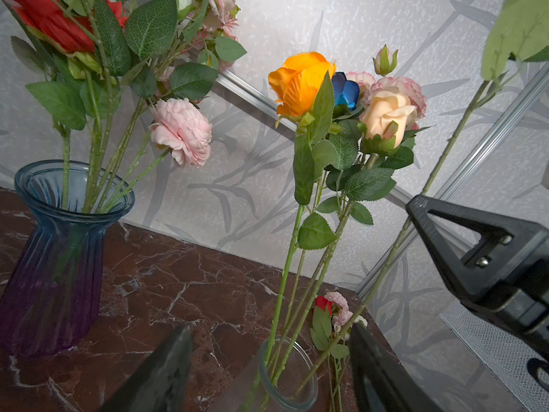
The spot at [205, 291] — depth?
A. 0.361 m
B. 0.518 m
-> B.
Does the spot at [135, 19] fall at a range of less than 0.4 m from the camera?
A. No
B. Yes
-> B.
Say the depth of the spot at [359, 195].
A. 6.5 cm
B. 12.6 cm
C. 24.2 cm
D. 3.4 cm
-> C.
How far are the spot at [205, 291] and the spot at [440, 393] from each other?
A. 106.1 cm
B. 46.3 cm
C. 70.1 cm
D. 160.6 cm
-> C.
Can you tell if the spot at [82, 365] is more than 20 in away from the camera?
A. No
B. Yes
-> A.
